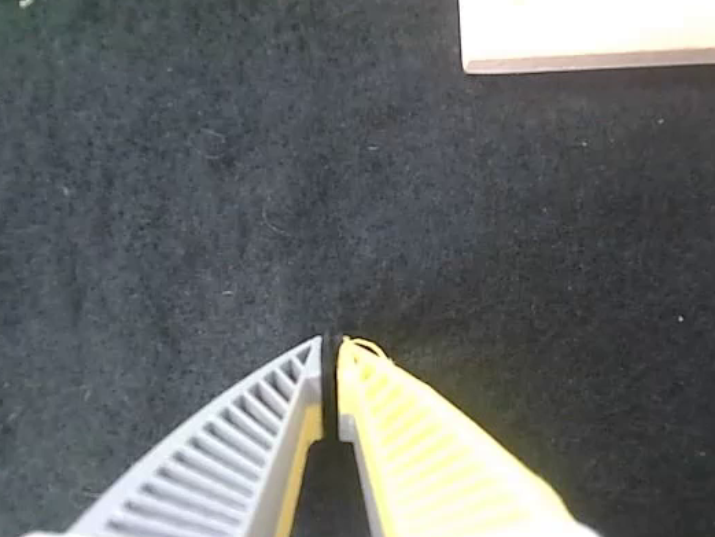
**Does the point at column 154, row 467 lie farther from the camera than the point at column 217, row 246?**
no

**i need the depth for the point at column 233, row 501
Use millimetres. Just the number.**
85

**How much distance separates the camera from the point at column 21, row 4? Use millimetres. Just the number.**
133

